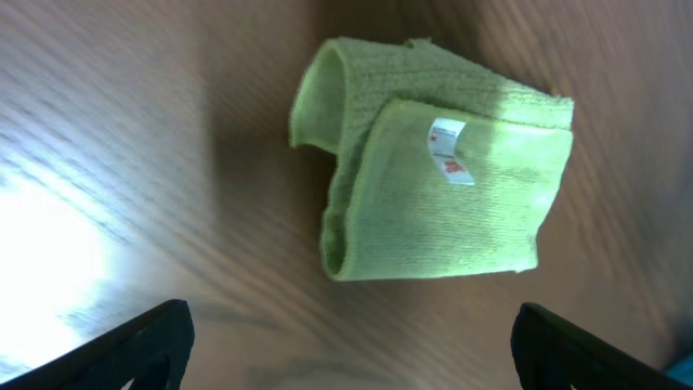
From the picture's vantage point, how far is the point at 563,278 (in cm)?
31.4

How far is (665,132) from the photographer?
12.85 inches

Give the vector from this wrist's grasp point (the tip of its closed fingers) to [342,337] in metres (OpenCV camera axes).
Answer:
(-0.003, 0.059, 0.134)

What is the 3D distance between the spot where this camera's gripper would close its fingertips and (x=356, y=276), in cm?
8.1

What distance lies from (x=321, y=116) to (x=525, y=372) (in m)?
0.141

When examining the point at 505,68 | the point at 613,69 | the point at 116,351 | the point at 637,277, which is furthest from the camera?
the point at 637,277

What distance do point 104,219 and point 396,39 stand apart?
0.175 m

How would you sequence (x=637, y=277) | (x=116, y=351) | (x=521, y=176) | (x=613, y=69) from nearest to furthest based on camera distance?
1. (x=116, y=351)
2. (x=521, y=176)
3. (x=613, y=69)
4. (x=637, y=277)

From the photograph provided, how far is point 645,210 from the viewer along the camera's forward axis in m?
0.344

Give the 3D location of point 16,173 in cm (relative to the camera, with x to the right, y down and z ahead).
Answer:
(-13.7, -0.9, 14.3)

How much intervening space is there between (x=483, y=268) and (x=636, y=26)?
0.241m

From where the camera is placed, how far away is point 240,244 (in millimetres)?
188

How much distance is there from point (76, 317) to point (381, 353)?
0.180m

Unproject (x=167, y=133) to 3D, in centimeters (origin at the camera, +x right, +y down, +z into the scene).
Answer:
(-8.5, -2.9, 16.2)

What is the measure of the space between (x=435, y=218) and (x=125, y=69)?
0.163 meters

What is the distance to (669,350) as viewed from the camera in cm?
43.6

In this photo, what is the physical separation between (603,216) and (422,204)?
0.769ft

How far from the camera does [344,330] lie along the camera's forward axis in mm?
228

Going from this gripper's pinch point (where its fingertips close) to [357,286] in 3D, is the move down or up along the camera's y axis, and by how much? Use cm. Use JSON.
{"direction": "down", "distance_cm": 2.4}

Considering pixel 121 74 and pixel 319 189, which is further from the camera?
pixel 319 189

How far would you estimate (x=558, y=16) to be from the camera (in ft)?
0.794

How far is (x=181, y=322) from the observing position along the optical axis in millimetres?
94

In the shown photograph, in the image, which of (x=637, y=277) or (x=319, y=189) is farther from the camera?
(x=637, y=277)

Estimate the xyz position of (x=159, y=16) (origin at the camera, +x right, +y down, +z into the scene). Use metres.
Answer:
(-0.082, -0.078, 0.151)

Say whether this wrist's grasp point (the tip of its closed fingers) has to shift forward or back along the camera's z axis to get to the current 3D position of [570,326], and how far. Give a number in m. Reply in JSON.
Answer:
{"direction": "back", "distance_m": 0.019}

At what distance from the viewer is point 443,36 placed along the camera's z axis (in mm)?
209

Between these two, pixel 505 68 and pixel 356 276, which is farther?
pixel 505 68
